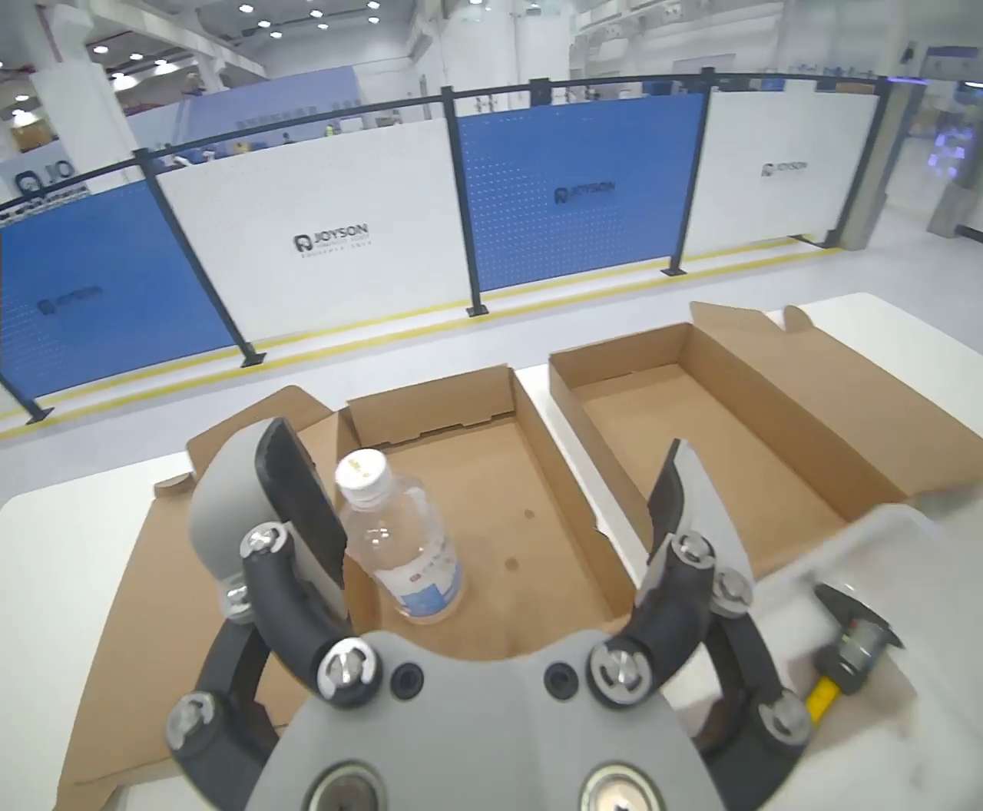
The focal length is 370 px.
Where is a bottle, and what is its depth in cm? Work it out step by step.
Pixel: (394, 527)
Opposite edges: (353, 557), (437, 515)
Apparent span = √((437 − 353)² + (557 − 515)²) = 94 px
Physical span ≈ 6.0 cm
Distance from the camera = focal length × physical span ÷ apparent span = 370 × 6.0 ÷ 94 = 23.6 cm
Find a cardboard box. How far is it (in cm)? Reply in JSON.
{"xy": [803, 435], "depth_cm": 37.2}
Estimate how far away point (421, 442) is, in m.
0.47
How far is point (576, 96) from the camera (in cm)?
193.6
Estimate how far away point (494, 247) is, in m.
2.29
